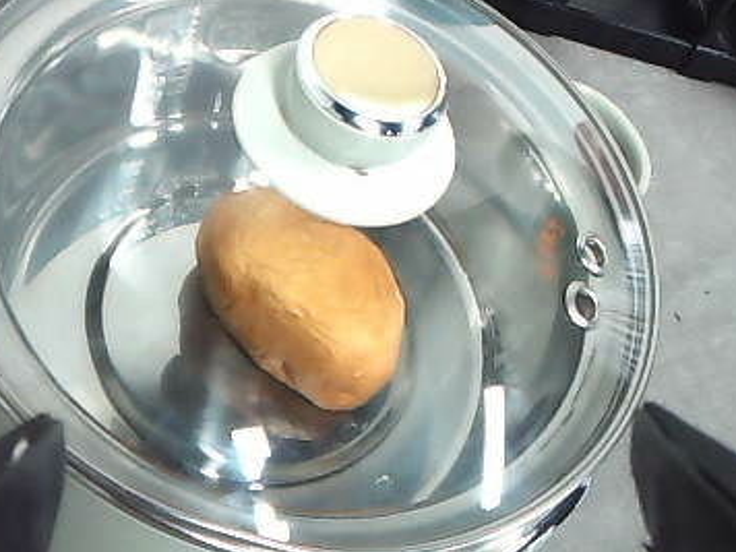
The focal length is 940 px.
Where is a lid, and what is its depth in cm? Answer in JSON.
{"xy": [79, 147], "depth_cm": 35.7}
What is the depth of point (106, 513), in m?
0.240
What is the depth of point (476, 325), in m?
0.406
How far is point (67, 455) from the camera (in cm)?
23.7
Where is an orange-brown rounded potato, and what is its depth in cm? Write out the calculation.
Pixel: (300, 286)
Edge pixels: (201, 227), (397, 358)
Size in pixels = sqrt((397 - 201)**2 + (358 - 227)**2) = 236 px
True size ~ 8.9 cm
Depth = focal length * true size / size in pixels = 940 * 8.9 / 236 = 35.4 cm
